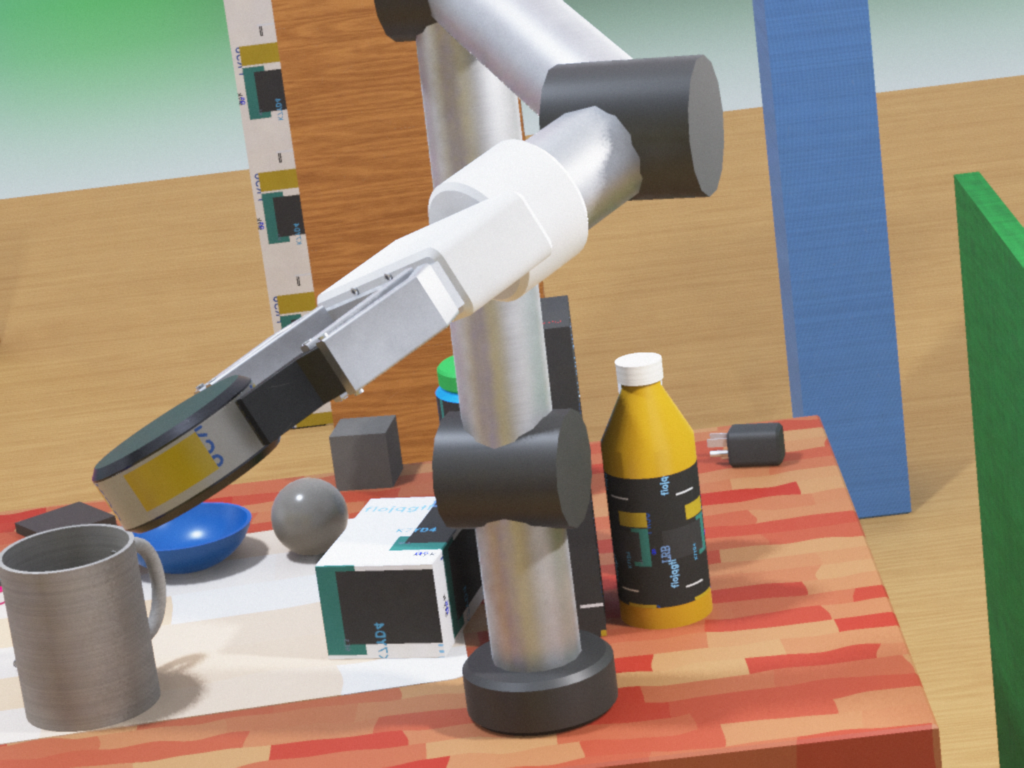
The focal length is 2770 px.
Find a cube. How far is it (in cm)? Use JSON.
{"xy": [366, 453], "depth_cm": 215.4}
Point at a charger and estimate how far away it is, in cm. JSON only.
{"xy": [750, 444], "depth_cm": 209.2}
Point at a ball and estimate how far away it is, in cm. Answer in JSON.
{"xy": [309, 516], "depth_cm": 199.8}
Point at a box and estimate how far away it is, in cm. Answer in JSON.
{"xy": [398, 583], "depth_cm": 180.0}
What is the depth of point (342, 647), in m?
1.825
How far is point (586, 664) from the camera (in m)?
1.681
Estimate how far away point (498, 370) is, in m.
1.627
